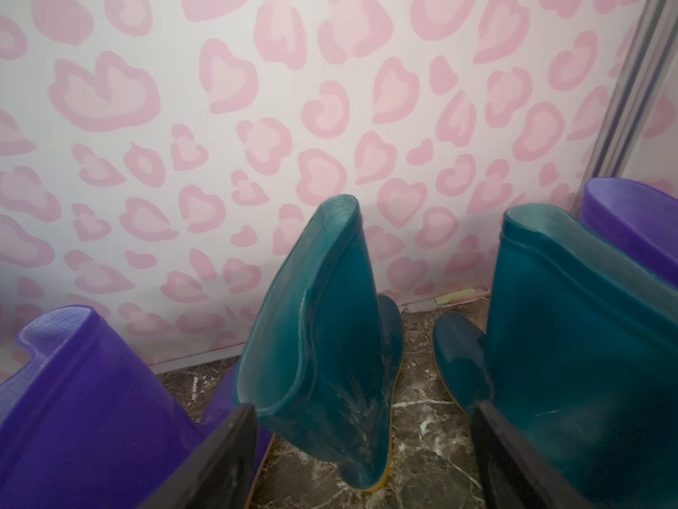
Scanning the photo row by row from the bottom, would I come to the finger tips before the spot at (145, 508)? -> No
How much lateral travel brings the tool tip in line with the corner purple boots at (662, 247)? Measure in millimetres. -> 174 millimetres right
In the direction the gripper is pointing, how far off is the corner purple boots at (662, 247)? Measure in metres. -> Approx. 0.089 metres
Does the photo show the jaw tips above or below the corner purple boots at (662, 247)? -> Below
